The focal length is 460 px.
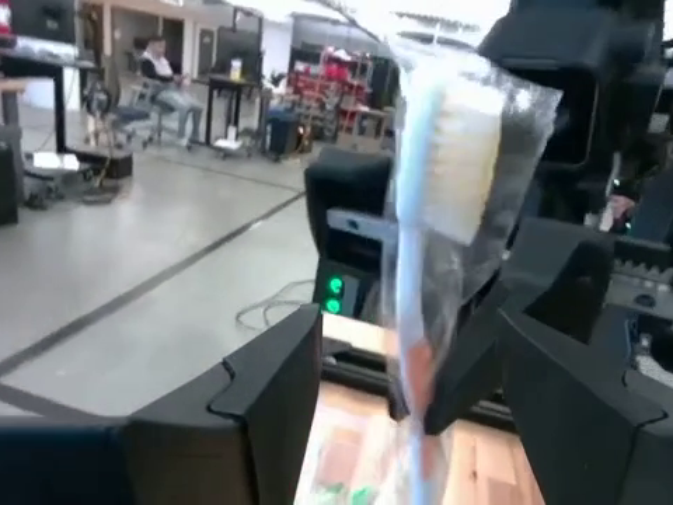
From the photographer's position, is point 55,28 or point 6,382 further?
point 55,28

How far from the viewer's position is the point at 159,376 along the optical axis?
1897 mm

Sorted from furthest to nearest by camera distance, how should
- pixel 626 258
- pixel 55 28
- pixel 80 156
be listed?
pixel 80 156 → pixel 55 28 → pixel 626 258

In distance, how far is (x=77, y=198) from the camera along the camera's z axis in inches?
148.12

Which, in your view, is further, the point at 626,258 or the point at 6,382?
the point at 6,382

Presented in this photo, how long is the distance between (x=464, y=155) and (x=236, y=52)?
18.767 ft

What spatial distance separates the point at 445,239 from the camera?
9.3 centimetres

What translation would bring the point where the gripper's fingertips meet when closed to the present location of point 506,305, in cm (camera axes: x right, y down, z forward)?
(3.5, -0.3, 3.1)

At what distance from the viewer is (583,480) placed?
0.221 feet

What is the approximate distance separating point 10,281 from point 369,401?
2.526 meters

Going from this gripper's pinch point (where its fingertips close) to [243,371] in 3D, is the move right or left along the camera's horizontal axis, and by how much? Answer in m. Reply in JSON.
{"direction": "left", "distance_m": 0.033}

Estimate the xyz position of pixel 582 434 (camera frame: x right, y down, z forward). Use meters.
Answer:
(0.038, 0.028, 0.067)

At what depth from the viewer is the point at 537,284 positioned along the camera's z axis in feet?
0.464

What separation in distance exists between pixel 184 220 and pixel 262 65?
2.501 m

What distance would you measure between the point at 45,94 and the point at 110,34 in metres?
1.009

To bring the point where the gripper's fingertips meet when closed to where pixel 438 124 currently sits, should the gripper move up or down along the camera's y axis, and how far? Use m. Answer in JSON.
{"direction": "up", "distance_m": 0.043}

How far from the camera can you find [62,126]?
4.017 meters

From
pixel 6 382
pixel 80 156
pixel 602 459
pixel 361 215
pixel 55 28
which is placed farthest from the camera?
pixel 80 156

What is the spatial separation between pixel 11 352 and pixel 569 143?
2.274 metres

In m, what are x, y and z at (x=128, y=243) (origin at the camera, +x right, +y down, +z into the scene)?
(-1.364, -0.060, 3.090)

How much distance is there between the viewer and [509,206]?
0.091 m

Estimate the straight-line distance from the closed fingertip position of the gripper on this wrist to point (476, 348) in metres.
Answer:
0.034

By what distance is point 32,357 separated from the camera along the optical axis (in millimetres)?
1905

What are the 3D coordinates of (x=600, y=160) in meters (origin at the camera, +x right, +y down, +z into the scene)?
(0.095, -0.033, 0.156)

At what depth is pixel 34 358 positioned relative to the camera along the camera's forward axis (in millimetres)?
1897

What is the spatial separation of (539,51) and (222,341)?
2200 mm

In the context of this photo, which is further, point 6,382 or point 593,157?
point 6,382
